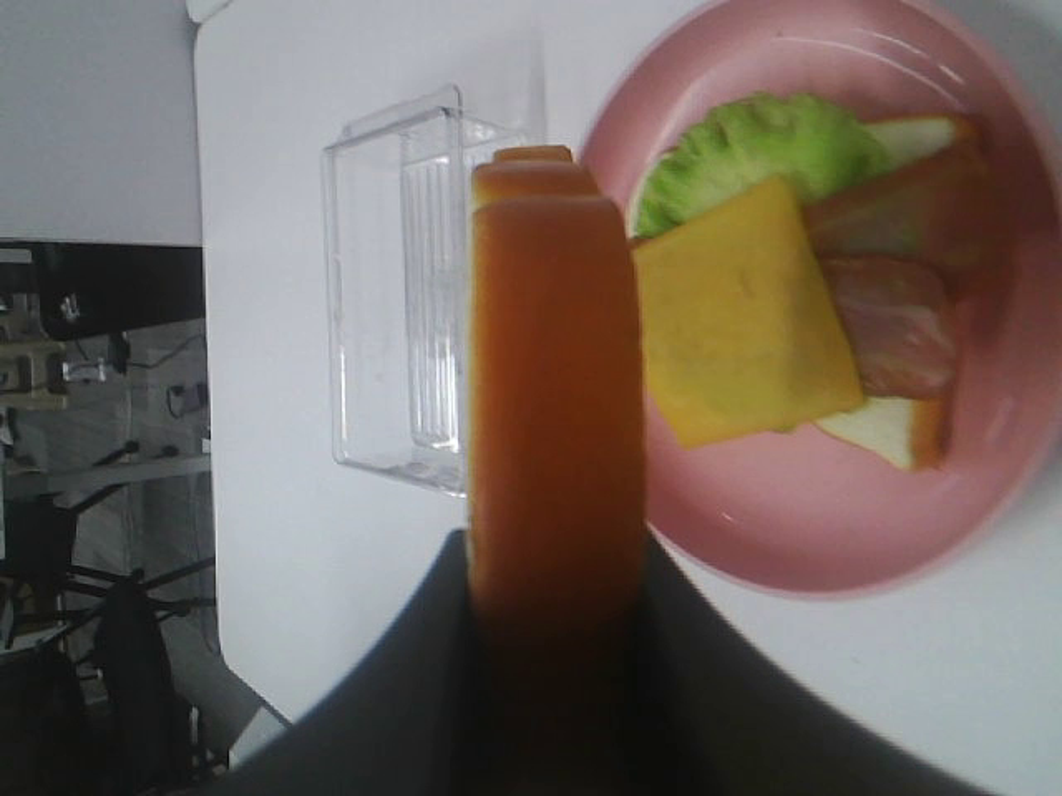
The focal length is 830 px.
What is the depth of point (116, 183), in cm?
70.9
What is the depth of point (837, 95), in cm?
29.2
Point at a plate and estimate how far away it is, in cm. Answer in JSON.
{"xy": [794, 513], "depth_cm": 31.0}
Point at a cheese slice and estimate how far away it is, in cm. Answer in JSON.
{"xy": [747, 349], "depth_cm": 27.9}
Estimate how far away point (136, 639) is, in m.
2.028
